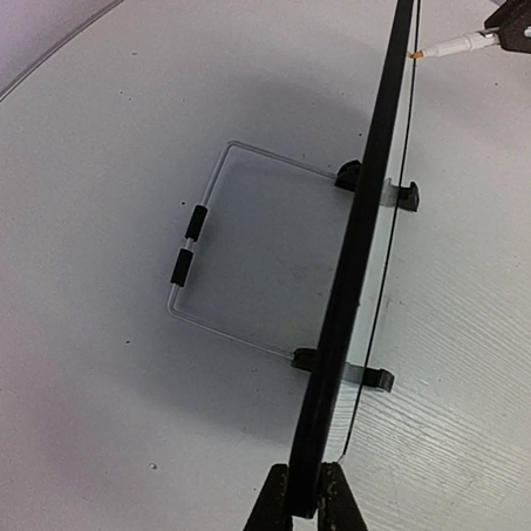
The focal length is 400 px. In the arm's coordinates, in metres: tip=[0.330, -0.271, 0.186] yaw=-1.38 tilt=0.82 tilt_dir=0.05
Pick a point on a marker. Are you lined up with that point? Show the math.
Marker: pixel (487, 38)
Spot straight below the gripper: (309, 476)
Offset right in the image: about 0.101 m
Offset up in the image: about 0.201 m
Image right, in the arm's axes = (cos(yaw), sin(yaw)) = (cos(-1.38), sin(-1.38)) = (0.190, -0.982)
Image up, in the arm's axes = (-sin(yaw), cos(yaw)) = (0.982, 0.190)
Move = offset right * image right + offset up * image up = 0.101 * (0.190, -0.982) + 0.201 * (0.982, 0.190) = (0.217, -0.061) m
Goal = tip + move = (0.330, -0.271) + (0.217, -0.061) = (0.547, -0.332) m
Distance to move = sqrt(0.217^2 + (-0.061)^2) = 0.225 m
Lined up (within 0.02 m)? 0.225 >= 0.02, so no
